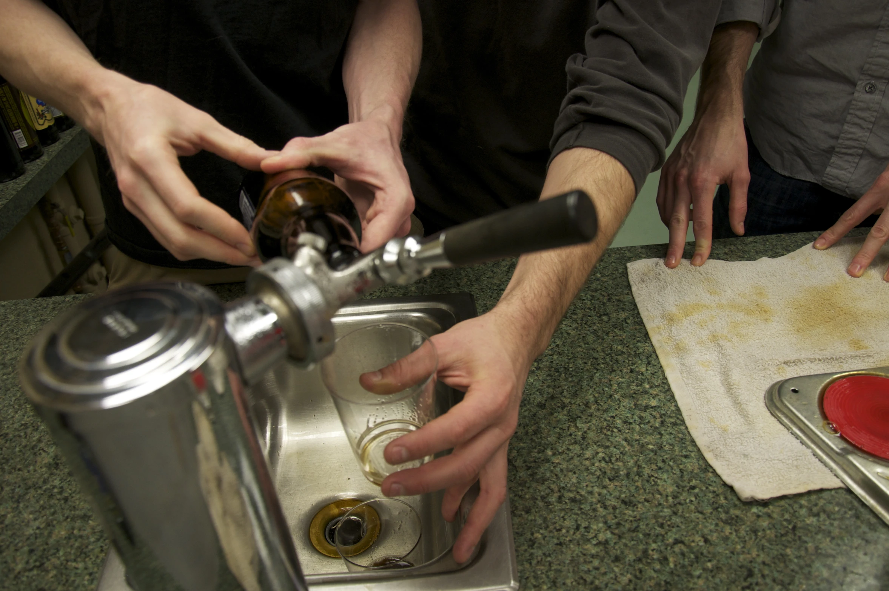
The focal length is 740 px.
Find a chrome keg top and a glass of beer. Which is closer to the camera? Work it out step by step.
Chrome keg top: pixel (122, 345), depth ≈ 29.2 cm
Glass of beer: pixel (381, 391), depth ≈ 48.8 cm
Depths: 29.2 < 48.8
Closer to the camera: chrome keg top
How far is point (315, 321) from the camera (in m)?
0.33
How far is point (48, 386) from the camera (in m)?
0.29
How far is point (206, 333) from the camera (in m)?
0.30
